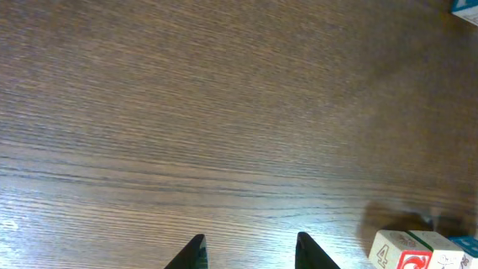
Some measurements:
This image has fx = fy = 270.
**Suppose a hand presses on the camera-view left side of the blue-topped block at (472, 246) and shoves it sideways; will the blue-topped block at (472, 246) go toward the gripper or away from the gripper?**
Away from the gripper.

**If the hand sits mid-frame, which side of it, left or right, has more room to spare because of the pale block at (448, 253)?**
Left.

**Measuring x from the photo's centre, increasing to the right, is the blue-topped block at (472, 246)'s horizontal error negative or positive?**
Positive.

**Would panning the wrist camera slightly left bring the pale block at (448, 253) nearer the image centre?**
No.

